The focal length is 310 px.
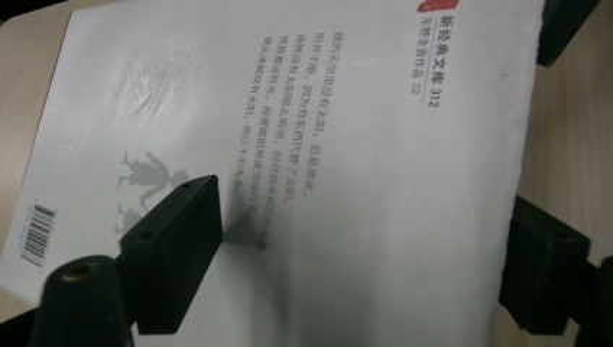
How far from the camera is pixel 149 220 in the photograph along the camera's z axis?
7.2cm

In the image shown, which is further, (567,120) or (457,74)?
(567,120)

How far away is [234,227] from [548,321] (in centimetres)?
8.0

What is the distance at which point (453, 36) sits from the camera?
90 mm

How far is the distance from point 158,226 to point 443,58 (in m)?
0.085

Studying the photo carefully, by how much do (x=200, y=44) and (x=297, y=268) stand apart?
0.332 ft

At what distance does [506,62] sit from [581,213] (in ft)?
0.248

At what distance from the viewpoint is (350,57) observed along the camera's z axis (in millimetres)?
102

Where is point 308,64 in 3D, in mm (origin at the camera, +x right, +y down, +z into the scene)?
(1, -38, 108)

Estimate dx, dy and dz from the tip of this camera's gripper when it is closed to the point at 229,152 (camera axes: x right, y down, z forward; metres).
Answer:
(-0.038, -0.015, 0.001)

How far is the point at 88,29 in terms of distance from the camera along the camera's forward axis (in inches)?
6.91

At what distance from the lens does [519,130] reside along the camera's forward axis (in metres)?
0.075

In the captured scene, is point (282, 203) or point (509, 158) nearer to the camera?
point (509, 158)

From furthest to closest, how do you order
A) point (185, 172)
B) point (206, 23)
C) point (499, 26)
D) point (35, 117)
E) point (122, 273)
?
1. point (35, 117)
2. point (206, 23)
3. point (185, 172)
4. point (499, 26)
5. point (122, 273)

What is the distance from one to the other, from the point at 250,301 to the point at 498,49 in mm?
107

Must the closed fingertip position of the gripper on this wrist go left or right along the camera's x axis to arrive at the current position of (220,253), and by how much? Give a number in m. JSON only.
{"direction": "left", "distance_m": 0.037}

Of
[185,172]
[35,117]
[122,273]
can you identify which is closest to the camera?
[122,273]

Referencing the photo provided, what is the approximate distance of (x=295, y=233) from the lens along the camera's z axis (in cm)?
10.0

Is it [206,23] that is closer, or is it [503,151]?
[503,151]

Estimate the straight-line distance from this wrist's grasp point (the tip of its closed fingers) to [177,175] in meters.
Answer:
0.058

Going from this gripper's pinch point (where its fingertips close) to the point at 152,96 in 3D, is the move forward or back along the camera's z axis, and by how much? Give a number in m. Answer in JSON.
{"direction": "forward", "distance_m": 0.027}

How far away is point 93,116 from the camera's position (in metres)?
0.158

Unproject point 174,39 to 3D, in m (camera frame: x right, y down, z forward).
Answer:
(-0.060, -0.061, 0.142)

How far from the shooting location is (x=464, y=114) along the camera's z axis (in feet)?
0.262

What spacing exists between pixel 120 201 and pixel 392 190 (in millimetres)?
113

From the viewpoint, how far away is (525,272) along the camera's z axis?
6.5 centimetres

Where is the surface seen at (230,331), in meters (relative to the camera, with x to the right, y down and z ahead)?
(-0.027, 0.055, 0.109)
